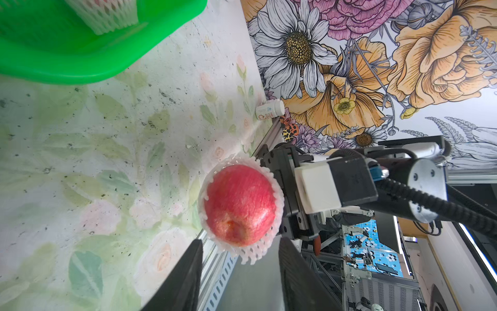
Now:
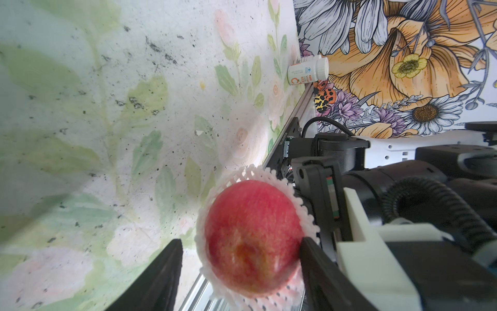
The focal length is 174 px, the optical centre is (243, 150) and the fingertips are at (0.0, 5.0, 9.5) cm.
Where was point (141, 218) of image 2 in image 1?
[150, 196]
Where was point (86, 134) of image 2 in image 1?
[125, 139]
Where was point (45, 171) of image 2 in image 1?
[105, 155]
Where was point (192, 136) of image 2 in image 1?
[183, 148]
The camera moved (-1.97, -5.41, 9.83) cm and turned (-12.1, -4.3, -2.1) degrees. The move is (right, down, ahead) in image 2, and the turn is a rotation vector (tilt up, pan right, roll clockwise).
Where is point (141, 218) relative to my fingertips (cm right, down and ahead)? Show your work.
Match in image 1: (150, 196)
Lens distortion: small
Corrected for the turn = (150, 196) rotated by (12.1, 4.3, 2.1) degrees = (168, 154)
Parallax in y = 154 - 218 = -64 px
Pixels from centre = 154 - 150 = 4 px
Depth = (focal length · move down - pixels from centre · move ahead) / parallax = (174 · (-5.41) - 4 · 9.83) / (-64) = (-941.34 - 39.32) / (-64) = -980.66 / (-64) = 15.3 cm
Right of the camera ≈ -8.9 cm
Down from the camera ≈ 5.6 cm
Offset = (right, down, depth) - fingertips = (-8.9, 5.6, 15.3) - (0.0, 5.0, 9.5) = (-8.9, 0.6, 5.8) cm
Would the fingertips close on that exact spot? no
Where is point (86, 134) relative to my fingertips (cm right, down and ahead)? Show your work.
Match in image 1: (125, 139)
Lens distortion: small
Corrected for the turn = (125, 139) rotated by (12.1, 4.3, 2.1) degrees = (140, 98)
Parallax in x = 140 - 86 = 54 px
Pixels from centre = 140 - 243 = -103 px
Depth = (focal length · move right - pixels from centre · move ahead) / parallax = (174 · (-1.97) - (-103) · 9.83) / 54 = (-342.78 - (-1012.49)) / 54 = 669.71 / 54 = 12.4 cm
Right of the camera = (x - centre x) · depth / focal length = (86 - 243) · 12.4 / 174 = -11.2 cm
Down from the camera = (y - centre y) · depth / focal length = (134 - 150) · 12.4 / 174 = -1.1 cm
Offset = (right, down, depth) - fingertips = (-11.2, -1.1, 12.4) - (0.0, 5.0, 9.5) = (-11.2, -6.1, 2.9) cm
Would the fingertips close on that exact spot? no
